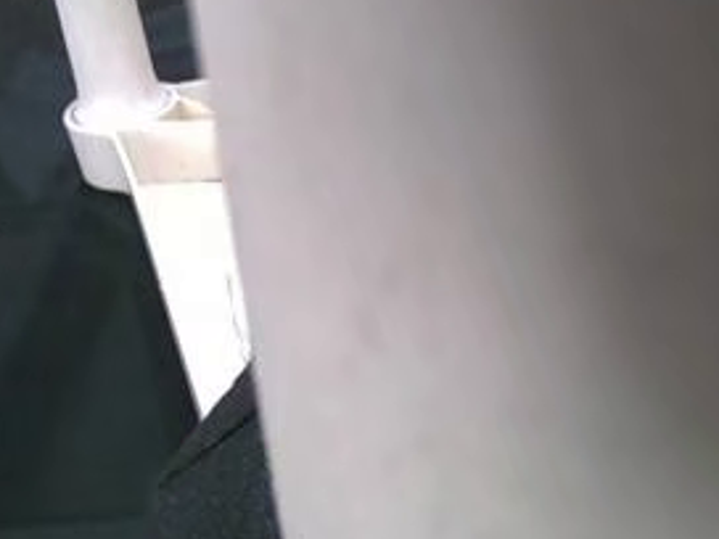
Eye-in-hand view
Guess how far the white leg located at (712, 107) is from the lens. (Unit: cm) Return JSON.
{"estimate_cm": 4.2}
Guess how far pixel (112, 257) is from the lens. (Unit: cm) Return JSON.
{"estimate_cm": 49.8}
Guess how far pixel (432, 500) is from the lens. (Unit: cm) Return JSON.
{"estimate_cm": 5.9}
